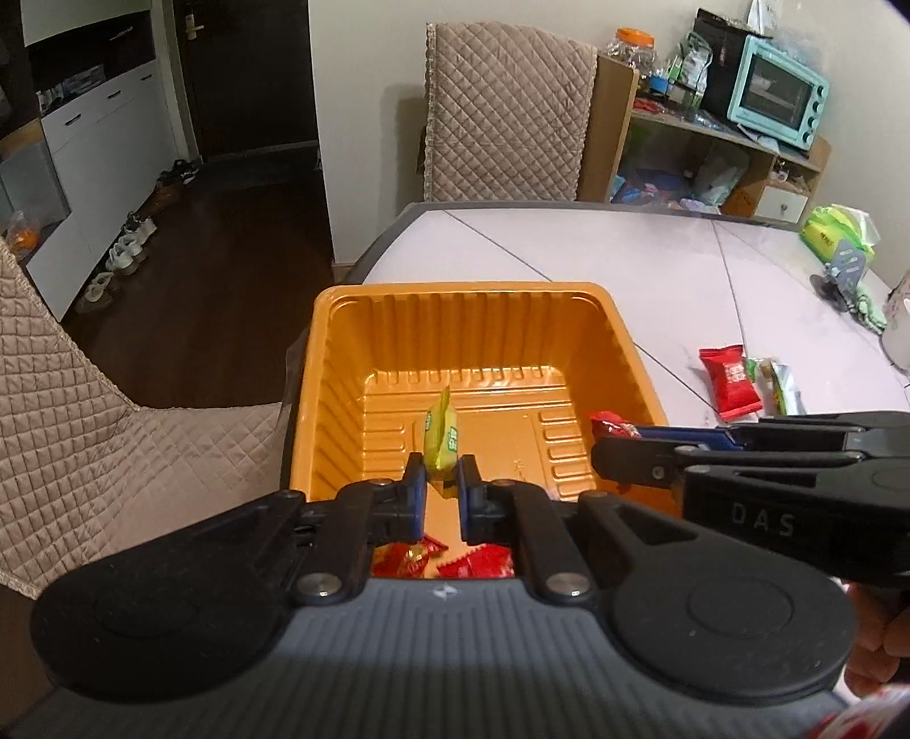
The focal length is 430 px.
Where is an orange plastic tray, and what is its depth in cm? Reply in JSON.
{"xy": [342, 387], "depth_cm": 27.6}
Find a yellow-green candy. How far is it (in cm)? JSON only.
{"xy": [441, 435], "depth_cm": 14.5}
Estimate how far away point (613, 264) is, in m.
0.450
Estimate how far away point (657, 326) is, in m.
0.387
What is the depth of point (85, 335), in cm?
133.8
